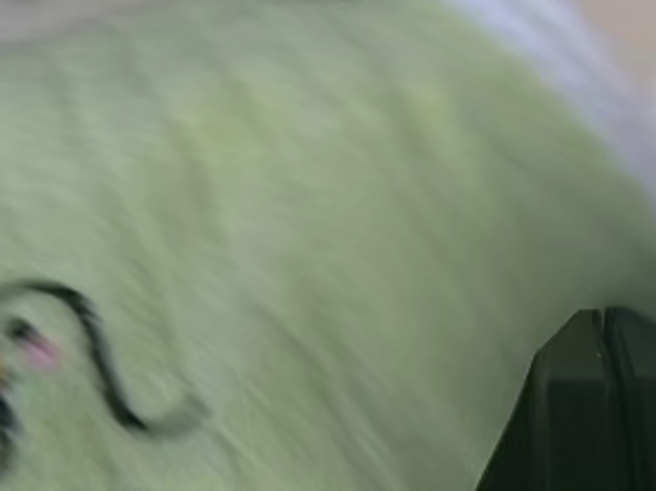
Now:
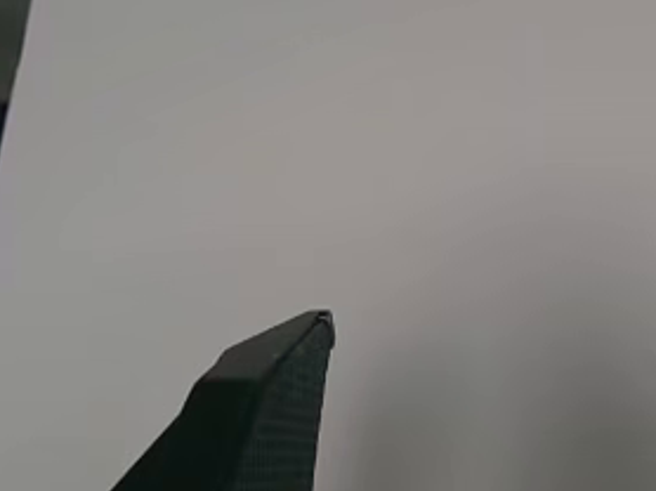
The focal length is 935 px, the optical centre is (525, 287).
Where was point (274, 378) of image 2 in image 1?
on the gripper
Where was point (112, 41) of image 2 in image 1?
out of view
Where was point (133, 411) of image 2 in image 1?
out of view
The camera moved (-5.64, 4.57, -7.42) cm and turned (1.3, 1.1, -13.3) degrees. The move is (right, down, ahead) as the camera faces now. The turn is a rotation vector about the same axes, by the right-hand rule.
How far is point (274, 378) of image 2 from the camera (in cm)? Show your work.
In image 1: it moves with the camera, so can't triangulate
Depth ≈ 10.5 cm
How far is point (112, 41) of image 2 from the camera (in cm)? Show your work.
In image 1: out of view, so can't triangulate
Depth ≈ 24.9 cm
